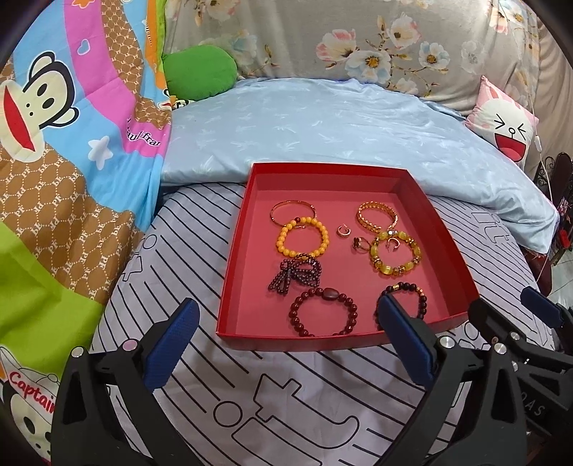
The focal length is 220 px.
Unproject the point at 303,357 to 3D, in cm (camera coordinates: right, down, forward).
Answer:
(1.5, 11.0, 17.3)

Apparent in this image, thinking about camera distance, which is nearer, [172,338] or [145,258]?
[172,338]

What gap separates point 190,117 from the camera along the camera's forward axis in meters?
0.522

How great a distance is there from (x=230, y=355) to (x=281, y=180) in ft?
0.804

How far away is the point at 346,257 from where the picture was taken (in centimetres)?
24.9

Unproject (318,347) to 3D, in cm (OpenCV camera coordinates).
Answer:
(2.6, 9.4, 16.2)

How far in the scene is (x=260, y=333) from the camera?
18.8 cm

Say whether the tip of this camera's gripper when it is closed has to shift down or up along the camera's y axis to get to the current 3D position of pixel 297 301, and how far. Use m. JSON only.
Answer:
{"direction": "down", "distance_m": 0.032}

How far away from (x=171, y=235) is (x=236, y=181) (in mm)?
133

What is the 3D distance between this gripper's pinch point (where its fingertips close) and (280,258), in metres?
0.118

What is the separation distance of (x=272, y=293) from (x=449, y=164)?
17.91 inches

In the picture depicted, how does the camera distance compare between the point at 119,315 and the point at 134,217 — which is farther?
the point at 134,217

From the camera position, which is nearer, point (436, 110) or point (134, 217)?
point (134, 217)

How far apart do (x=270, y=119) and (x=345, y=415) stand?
1.805 ft

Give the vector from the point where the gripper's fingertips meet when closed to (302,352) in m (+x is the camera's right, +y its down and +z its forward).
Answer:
(0.014, 0.071, 0.045)

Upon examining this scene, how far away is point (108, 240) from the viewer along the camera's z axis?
0.769 feet

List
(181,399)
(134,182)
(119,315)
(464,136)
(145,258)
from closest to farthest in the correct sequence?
(181,399) < (119,315) < (145,258) < (134,182) < (464,136)

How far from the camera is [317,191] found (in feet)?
1.091

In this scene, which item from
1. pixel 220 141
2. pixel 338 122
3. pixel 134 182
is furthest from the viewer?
pixel 338 122

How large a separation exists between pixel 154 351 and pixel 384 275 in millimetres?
231

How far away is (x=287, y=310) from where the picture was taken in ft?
0.671

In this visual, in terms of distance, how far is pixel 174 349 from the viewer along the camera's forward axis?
0.261 ft

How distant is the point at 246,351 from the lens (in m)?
0.177

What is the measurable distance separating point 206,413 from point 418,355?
0.175 metres

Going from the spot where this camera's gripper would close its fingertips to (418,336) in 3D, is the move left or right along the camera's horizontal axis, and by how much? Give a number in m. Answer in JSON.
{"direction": "right", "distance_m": 0.054}

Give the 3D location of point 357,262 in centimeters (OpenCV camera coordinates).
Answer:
(8.1, 3.4, 24.4)

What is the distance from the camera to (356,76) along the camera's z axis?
814mm
